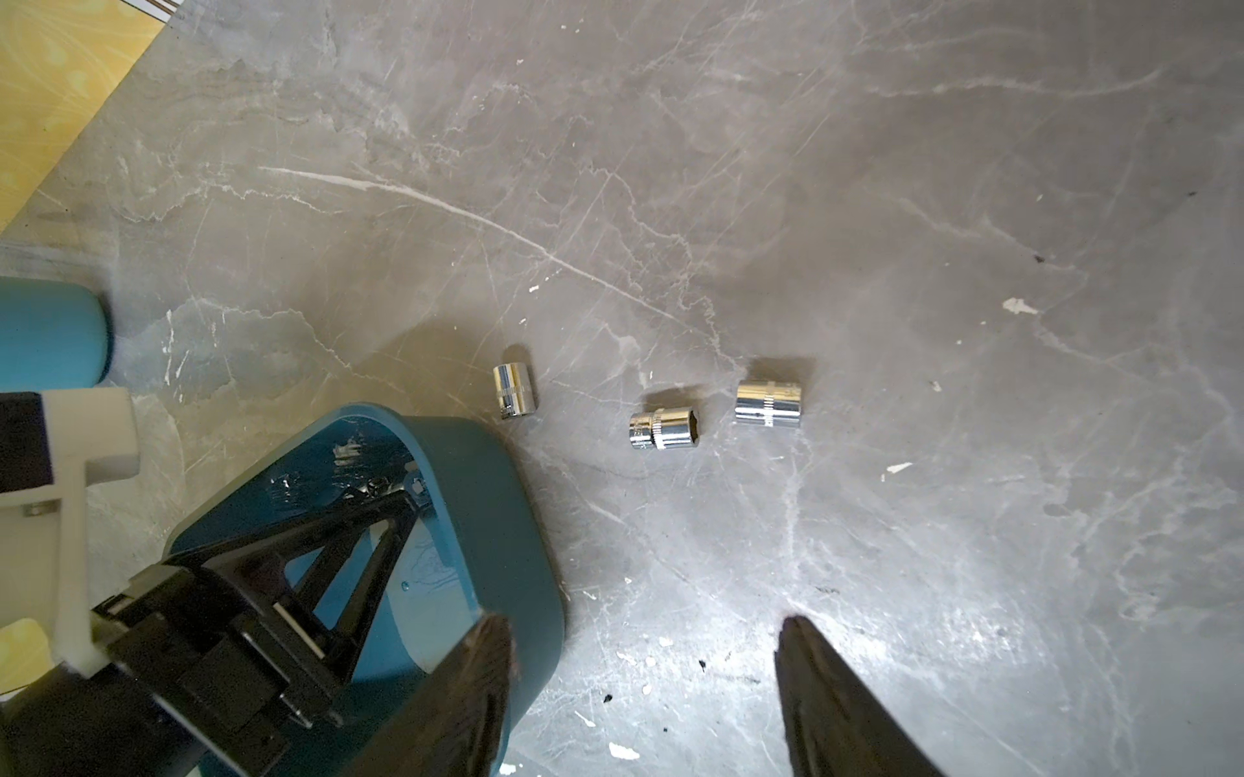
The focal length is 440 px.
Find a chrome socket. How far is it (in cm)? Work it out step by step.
Location: (663, 430)
Opposite edges: (629, 430), (697, 427)
Size in the image = √((697 − 629)² + (430 − 427)²) = 68 px
Real size ≈ 3.1 cm
Depth = focal length × real size ÷ size in the image = 440 × 3.1 ÷ 68 = 20.1 cm
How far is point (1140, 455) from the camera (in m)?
0.146
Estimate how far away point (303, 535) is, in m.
0.189
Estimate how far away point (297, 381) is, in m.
0.318
